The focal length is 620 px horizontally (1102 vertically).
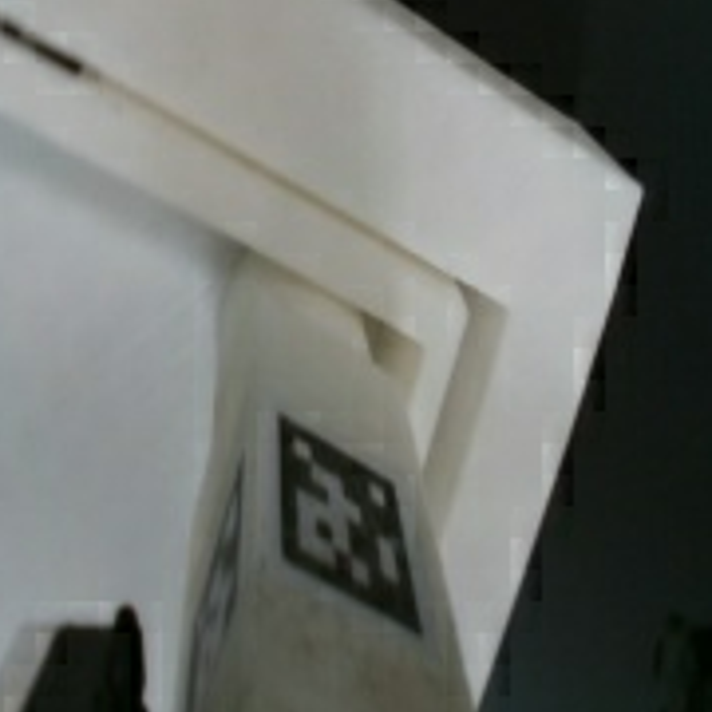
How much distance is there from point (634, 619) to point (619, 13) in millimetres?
100

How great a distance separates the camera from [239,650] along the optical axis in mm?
70

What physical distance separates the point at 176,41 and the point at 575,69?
3.42 inches

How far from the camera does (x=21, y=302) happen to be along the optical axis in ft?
0.430

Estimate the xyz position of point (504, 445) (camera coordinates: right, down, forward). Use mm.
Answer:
(30, 10, 126)

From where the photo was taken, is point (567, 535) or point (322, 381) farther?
point (567, 535)

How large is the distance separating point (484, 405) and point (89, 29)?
0.260 ft

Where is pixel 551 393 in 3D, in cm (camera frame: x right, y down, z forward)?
(3.9, 0.4, 12.5)

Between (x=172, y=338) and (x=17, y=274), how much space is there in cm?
3.1

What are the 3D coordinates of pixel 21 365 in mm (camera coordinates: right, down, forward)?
(-71, 1, 134)

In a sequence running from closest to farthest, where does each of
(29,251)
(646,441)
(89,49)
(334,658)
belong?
(334,658)
(89,49)
(29,251)
(646,441)

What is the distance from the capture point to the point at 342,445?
95mm

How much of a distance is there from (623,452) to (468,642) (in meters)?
0.058

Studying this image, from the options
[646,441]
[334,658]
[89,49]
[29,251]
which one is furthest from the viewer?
[646,441]

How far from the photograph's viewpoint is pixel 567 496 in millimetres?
167

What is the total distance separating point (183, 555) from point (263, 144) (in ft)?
0.237

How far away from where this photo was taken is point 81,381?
13.7cm

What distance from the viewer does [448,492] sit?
0.128 metres

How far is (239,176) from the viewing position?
10.5 centimetres

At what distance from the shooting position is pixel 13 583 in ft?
0.484

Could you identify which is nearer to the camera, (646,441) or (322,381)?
(322,381)

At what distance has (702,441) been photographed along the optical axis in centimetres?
16.9

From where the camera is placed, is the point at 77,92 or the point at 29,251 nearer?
the point at 77,92
